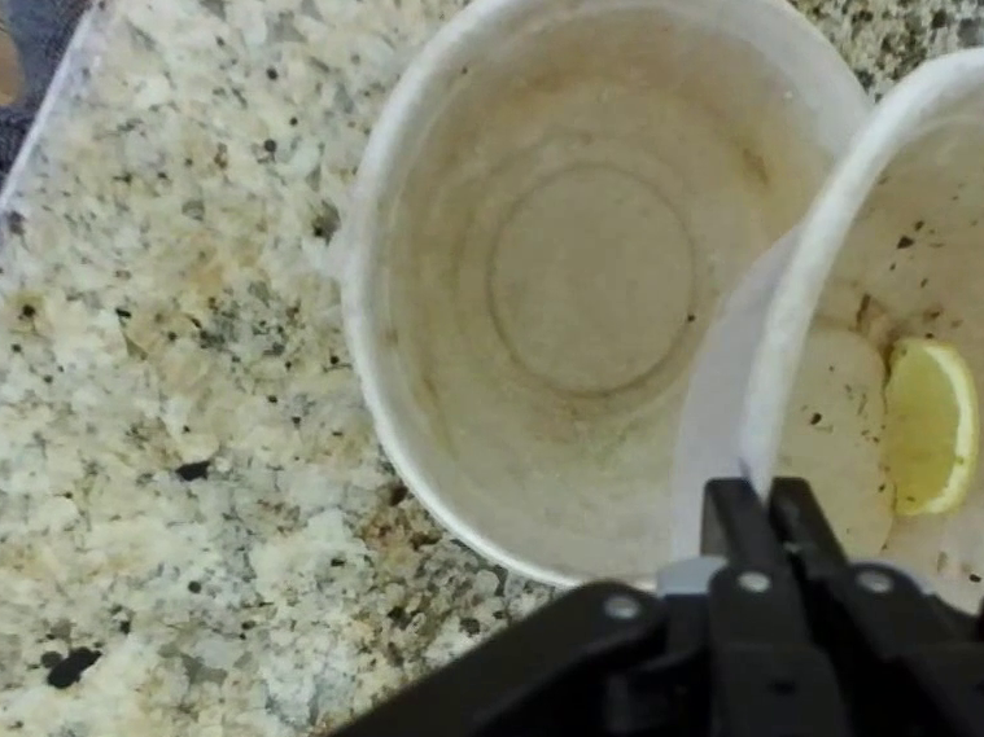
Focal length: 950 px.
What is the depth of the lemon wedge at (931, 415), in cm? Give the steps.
Physical size ≈ 4.4 cm
Edges: (931, 340), (931, 514)
Size in pixels = 514 - 340 = 174 px
Depth = focal length × physical size / size in pixels = 950 × 4.4 / 174 = 24.0 cm
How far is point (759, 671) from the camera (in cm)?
10.0
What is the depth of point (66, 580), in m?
0.32
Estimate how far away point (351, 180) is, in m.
0.33
